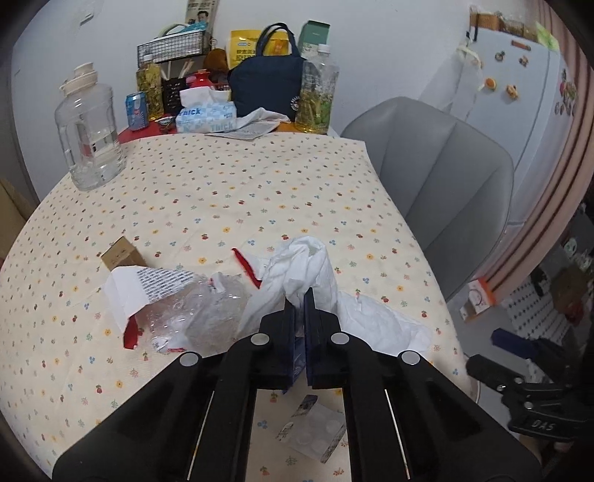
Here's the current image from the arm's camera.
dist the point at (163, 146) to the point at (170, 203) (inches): 8.8
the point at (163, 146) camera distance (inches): 15.4
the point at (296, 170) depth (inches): 14.3
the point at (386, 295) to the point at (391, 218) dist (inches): 5.3
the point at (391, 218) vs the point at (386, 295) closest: point at (386, 295)
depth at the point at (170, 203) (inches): 10.4
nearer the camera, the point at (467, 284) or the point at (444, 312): point at (444, 312)
